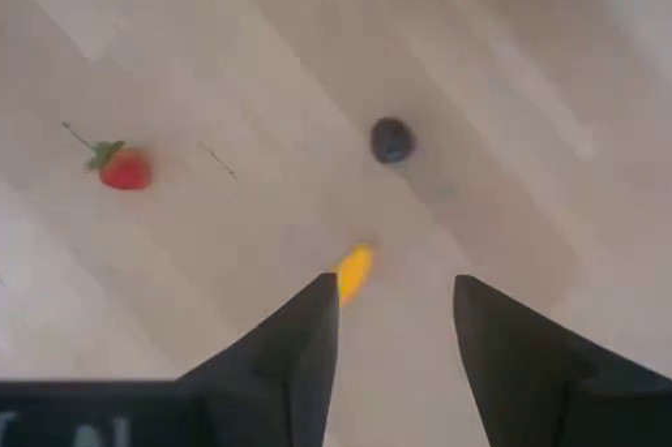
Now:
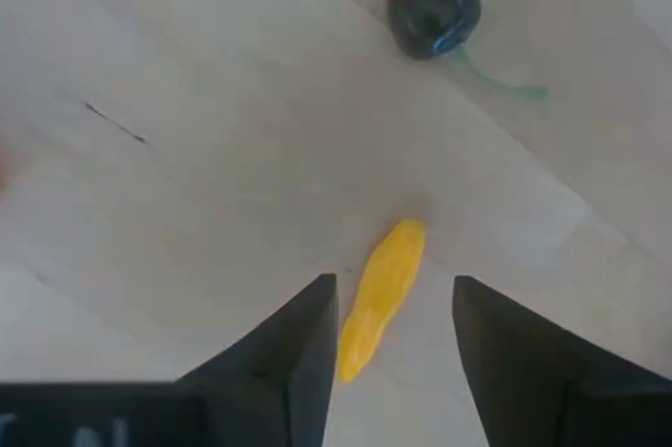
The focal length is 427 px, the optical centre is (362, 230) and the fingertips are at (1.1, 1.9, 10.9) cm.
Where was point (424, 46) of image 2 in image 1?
[384, 156]
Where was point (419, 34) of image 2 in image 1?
[384, 152]
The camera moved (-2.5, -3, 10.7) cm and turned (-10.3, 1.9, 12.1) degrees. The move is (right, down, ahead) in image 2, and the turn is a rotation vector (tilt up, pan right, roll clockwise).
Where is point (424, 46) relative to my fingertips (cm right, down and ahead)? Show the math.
In image 1: (384, 156)
Lens distortion: small
Corrected for the turn = (384, 156) rotated by (10.3, -1.9, -12.1) degrees = (345, 72)
Shift in x = 345 - 424 = -79 px
Pixels from centre = 345 - 362 = -17 px
Depth = (focal length * move right - pixels from centre * move ahead) / shift = (427 * (-2.5) - (-17) * 10.7) / (-79) = (-1067.5 - (-181.9)) / (-79) = -885.6 / (-79) = 11.2 cm
Right of the camera = (x - centre x) * depth / focal length = (424 - 362) * 11.2 / 427 = 1.6 cm
Down from the camera = (y - centre y) * depth / focal length = (46 - 230) * 11.2 / 427 = -4.8 cm
Offset = (right, down, depth) - fingertips = (1.6, -4.8, 11.2) - (1.1, 1.9, 10.9) = (0.5, -6.7, 0.3) cm
Is that point where the fingertips would close? no
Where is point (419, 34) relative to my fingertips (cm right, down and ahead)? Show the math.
In image 1: (384, 152)
Lens distortion: small
Corrected for the turn = (384, 152) rotated by (10.3, -1.9, -12.1) degrees = (345, 68)
Shift in x = 345 - 419 = -74 px
Pixels from centre = 345 - 362 = -17 px
Depth = (focal length * move right - pixels from centre * move ahead) / shift = (427 * (-2.5) - (-17) * 10.7) / (-74) = (-1067.5 - (-181.9)) / (-74) = -885.6 / (-74) = 12.0 cm
Right of the camera = (x - centre x) * depth / focal length = (419 - 362) * 12.0 / 427 = 1.6 cm
Down from the camera = (y - centre y) * depth / focal length = (34 - 230) * 12.0 / 427 = -5.5 cm
Offset = (right, down, depth) - fingertips = (1.6, -5.5, 12.0) - (1.1, 1.9, 10.9) = (0.5, -7.4, 1.1) cm
Is that point where the fingertips would close? no
